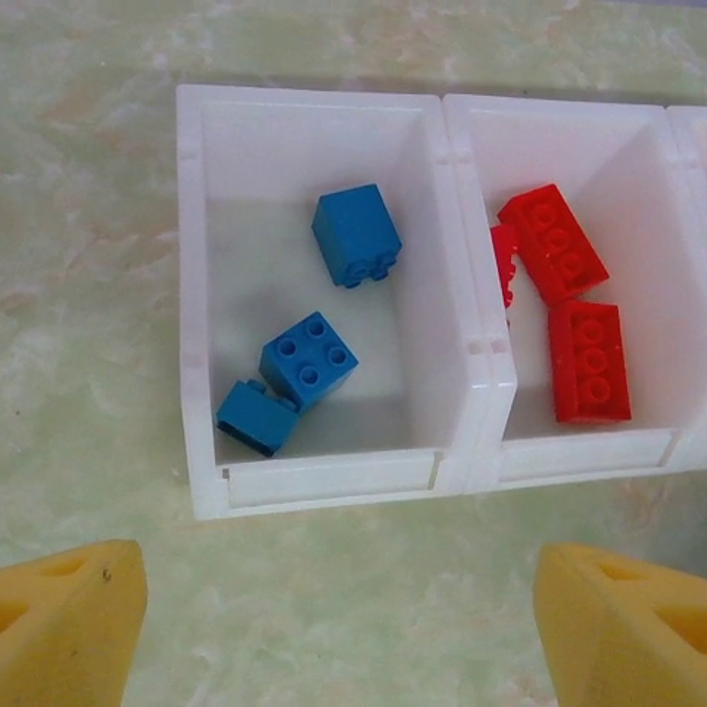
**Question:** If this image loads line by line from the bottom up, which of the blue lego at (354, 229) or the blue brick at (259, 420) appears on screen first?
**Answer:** the blue brick

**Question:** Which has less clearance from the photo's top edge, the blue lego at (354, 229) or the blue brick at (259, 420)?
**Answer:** the blue lego

